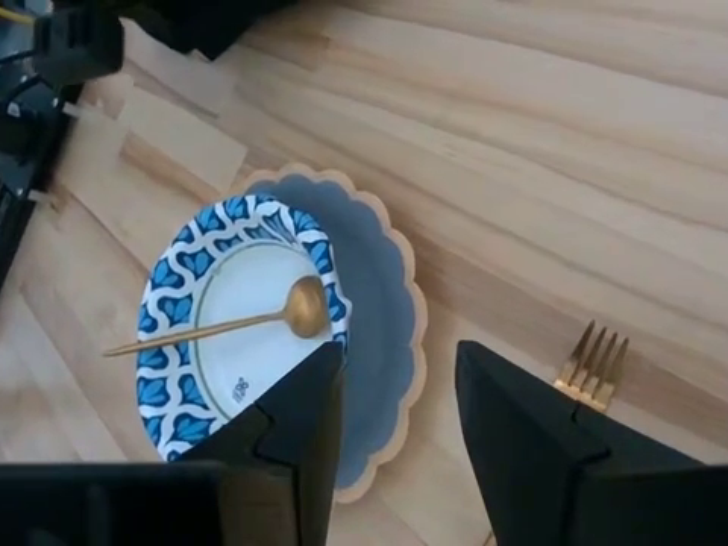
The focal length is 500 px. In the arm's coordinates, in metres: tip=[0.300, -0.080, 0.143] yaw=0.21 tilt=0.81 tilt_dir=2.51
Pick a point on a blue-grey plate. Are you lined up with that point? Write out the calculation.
Blue-grey plate: pixel (385, 358)
Where the gripper would land if lowered vertically: (568, 376)
Error right in the image ≈ -0.094 m
Error up in the image ≈ 0.011 m
Image right, in the arm's axes = (cos(yaw), sin(yaw)) = (cos(0.21), sin(0.21)) = (0.978, 0.208)
Image up, in the arm's axes = (-sin(yaw), cos(yaw)) = (-0.208, 0.978)
Move = error right * image right + error up * image up = -0.094 * (0.978, 0.208) + 0.011 * (-0.208, 0.978) = (-0.094, -0.009) m
New position = tip + move = (0.300, -0.080) + (-0.094, -0.009) = (0.206, -0.089) m
Length of the move = sqrt((-0.094)^2 + (-0.009)^2) = 0.094 m
Lined up (within 0.02 m)? 0.094 >= 0.02, so no
